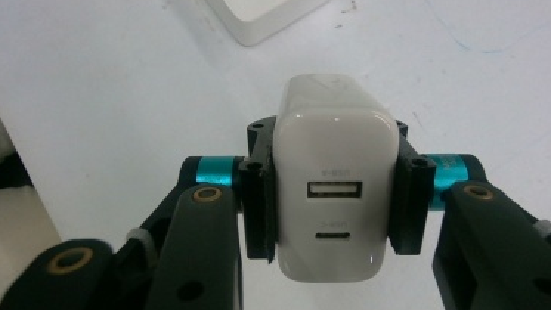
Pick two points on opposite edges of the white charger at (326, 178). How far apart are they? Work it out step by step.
Real size ≈ 3.2 cm
Endpoints: (276, 175), (391, 183)
Apparent size = sqrt((391 - 276)^2 + (183 - 175)^2) = 115 px
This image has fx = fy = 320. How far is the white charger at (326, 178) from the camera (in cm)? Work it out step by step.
Distance = focal length * real size / apparent size = 320 * 3.2 / 115 = 8.9 cm
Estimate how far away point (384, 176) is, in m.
0.087
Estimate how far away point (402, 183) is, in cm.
8.5
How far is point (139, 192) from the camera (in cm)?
19.8
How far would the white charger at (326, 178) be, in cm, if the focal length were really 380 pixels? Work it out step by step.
Distance = focal length * real size / apparent size = 380 * 3.2 / 115 = 10.6 cm
